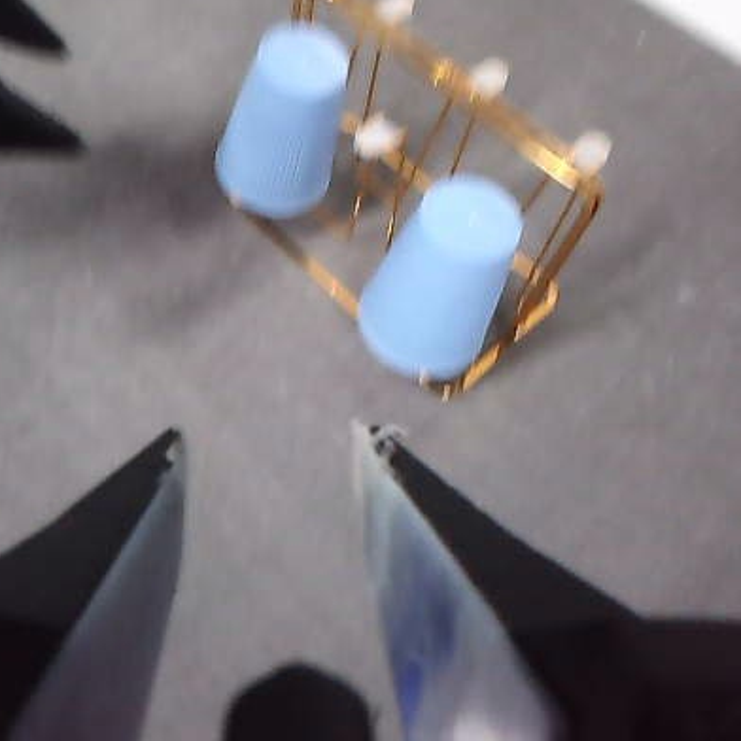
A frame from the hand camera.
How long is the blue ribbed cup at (x=275, y=159), as best you can tell? -> About 0.125 m
How wide is the blue ribbed cup at (x=275, y=159), for grasping purposes? -> About 0.067 m
